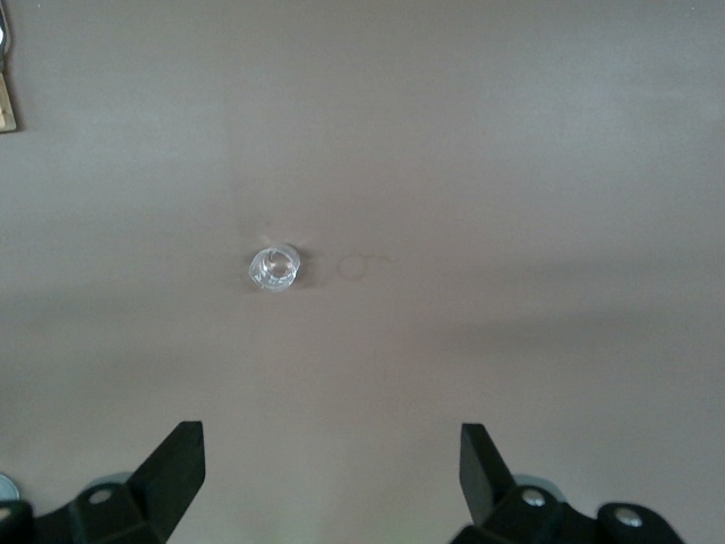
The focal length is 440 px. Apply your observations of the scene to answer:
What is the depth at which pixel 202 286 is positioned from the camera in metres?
0.544

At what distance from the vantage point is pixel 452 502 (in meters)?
0.618

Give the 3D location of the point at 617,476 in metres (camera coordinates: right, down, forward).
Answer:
(0.356, 0.286, 0.612)

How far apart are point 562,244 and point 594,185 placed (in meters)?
0.078

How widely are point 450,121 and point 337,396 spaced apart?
371mm

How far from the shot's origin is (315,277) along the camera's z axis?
54.3cm

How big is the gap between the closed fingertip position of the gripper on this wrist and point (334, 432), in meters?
0.455

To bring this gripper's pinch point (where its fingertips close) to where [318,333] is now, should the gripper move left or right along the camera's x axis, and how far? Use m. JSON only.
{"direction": "left", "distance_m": 0.049}

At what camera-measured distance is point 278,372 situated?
22.45 inches

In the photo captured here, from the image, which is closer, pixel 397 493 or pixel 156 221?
pixel 156 221

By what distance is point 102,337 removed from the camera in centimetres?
55.7

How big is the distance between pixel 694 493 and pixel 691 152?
1.561 ft

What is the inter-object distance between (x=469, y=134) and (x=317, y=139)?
0.579 feet

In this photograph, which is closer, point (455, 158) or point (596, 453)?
point (455, 158)

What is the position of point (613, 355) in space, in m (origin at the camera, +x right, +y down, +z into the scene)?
(0.326, 0.107, 0.572)

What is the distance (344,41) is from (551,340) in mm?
441

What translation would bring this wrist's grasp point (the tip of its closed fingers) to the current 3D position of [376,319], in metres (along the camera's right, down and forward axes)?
(0.025, -0.003, 0.392)

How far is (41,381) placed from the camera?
0.569 meters

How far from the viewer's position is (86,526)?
3.62 inches

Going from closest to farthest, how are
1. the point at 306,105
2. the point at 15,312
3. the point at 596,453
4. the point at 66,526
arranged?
the point at 66,526 → the point at 306,105 → the point at 15,312 → the point at 596,453

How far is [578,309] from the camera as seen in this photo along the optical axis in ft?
1.828

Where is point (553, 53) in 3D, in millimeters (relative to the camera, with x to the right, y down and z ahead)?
(212, -248, 491)

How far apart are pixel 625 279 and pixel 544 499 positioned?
1.745 feet

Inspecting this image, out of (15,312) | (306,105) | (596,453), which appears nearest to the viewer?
(306,105)

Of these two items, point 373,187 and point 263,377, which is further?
point 263,377

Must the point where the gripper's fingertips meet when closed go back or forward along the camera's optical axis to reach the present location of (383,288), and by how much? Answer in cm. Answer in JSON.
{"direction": "forward", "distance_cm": 38.4}

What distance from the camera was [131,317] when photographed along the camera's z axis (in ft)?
1.810
